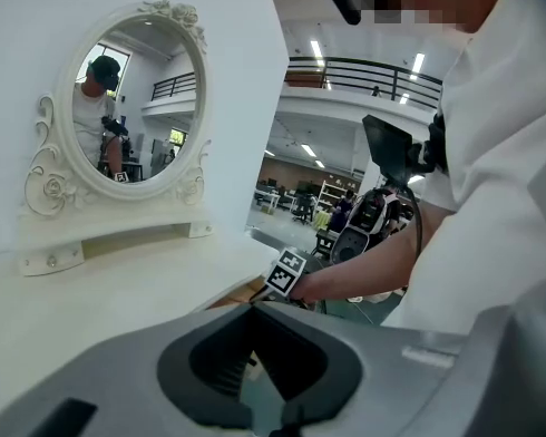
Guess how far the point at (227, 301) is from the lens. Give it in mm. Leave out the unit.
558

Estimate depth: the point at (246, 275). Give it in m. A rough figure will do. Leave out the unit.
0.53

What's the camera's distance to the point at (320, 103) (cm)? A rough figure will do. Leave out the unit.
266

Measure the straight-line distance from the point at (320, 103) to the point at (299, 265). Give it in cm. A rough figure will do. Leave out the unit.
322

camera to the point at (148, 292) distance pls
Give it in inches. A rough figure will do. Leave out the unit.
12

